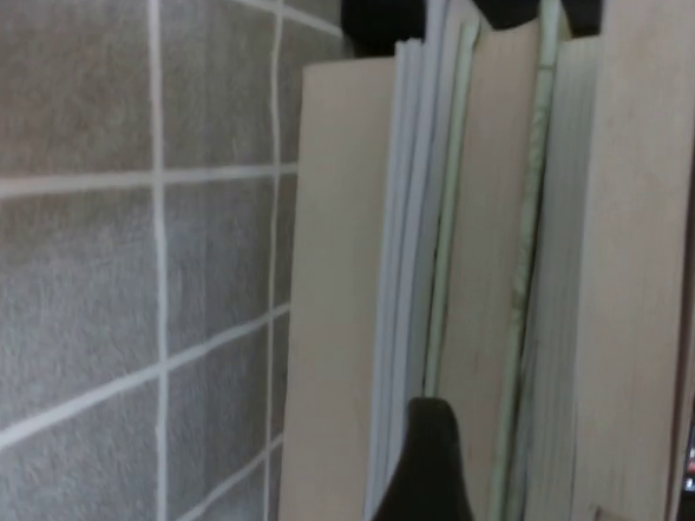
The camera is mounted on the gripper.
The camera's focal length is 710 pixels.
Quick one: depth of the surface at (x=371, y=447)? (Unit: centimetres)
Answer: 17.6 cm
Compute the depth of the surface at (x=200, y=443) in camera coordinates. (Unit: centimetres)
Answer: 16.4 cm
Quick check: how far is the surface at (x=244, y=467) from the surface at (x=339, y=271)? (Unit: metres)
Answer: 0.057 m
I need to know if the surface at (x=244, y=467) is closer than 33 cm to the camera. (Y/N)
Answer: Y
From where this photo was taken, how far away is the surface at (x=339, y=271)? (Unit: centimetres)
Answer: 19.0 cm
